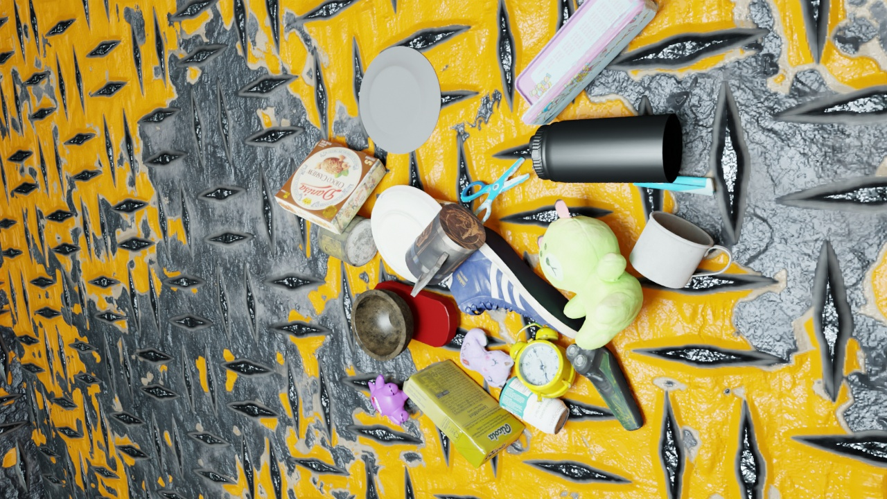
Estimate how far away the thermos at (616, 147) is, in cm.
84.8
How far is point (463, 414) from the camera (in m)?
1.006
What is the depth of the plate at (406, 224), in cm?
106.1
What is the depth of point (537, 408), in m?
0.957
